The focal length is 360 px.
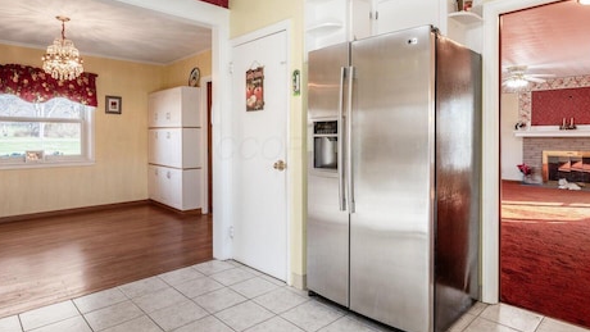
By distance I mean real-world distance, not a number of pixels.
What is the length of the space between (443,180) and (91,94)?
218 inches

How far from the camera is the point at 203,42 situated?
503cm

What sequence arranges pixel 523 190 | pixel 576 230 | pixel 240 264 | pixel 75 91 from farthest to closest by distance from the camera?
pixel 523 190 → pixel 75 91 → pixel 576 230 → pixel 240 264

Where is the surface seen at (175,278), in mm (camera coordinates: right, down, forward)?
(-1023, 956, 3136)

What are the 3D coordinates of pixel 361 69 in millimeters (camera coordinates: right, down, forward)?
(423, -620, 2275)

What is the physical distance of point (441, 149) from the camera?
2.12m

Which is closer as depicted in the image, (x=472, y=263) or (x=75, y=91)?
(x=472, y=263)

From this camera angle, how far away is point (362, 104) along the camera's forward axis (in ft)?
7.49

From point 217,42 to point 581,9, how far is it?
3984 millimetres

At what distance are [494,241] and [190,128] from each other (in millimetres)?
4445

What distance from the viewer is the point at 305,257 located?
2917mm

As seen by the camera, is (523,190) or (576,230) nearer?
(576,230)

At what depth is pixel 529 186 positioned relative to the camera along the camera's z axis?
849cm

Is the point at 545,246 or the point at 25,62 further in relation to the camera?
the point at 25,62

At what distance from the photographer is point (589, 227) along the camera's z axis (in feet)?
15.2

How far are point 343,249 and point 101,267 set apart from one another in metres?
2.36

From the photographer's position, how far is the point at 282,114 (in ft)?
9.86

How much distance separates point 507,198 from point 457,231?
5520 millimetres

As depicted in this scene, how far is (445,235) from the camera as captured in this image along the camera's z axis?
7.20ft

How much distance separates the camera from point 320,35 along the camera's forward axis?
2763mm

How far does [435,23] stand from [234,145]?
2.06 meters

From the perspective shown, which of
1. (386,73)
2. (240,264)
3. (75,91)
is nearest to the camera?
(386,73)

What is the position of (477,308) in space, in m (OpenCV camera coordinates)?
(1.27, 0.98, 2.55)
